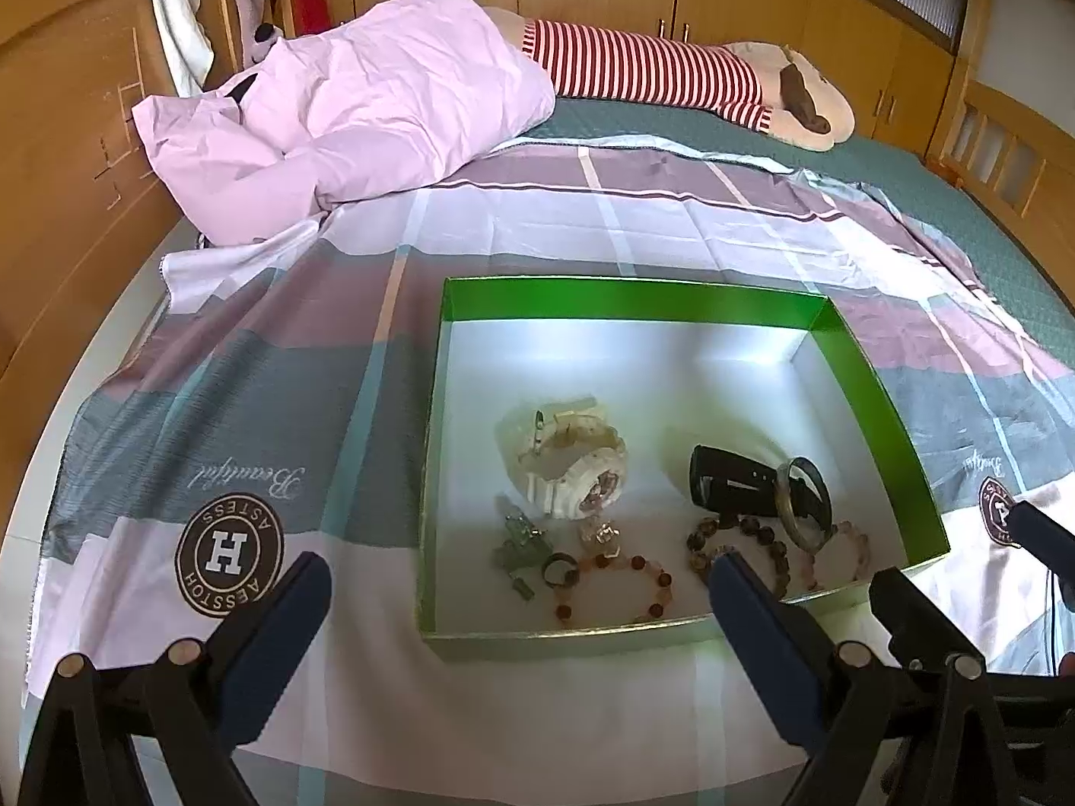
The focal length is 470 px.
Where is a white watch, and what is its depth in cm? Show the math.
Pixel: (575, 463)
Opposite edges: (519, 466), (626, 461)
Apparent size = √((626 − 519)² + (466 − 461)²) = 107 px
Real size ≈ 5.6 cm
Depth = focal length × real size ÷ apparent size = 470 × 5.6 ÷ 107 = 24.6 cm
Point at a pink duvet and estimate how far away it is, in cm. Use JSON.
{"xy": [385, 102], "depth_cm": 42.6}
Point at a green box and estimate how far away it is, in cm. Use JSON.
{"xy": [756, 374], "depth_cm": 32.6}
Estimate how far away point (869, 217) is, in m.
0.523
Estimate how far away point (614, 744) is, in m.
0.186
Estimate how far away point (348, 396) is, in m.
0.307
